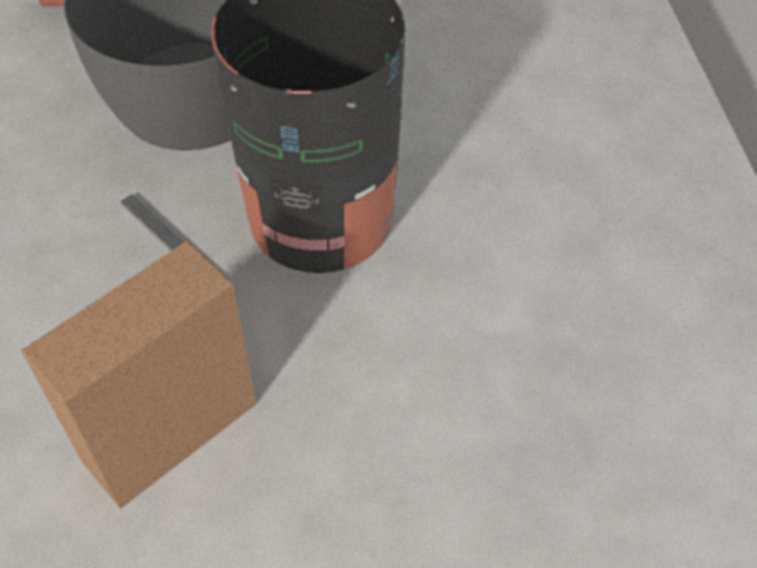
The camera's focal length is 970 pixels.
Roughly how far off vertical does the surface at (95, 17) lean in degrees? About 7 degrees.
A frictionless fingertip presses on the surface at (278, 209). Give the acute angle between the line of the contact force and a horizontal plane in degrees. About 2 degrees.
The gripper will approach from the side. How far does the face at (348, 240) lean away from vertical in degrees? About 2 degrees.
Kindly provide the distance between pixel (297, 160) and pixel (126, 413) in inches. About 8.0 inches.
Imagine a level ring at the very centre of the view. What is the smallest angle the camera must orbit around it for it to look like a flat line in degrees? About 54 degrees.
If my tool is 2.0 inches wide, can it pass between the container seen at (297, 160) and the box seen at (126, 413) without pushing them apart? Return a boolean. True
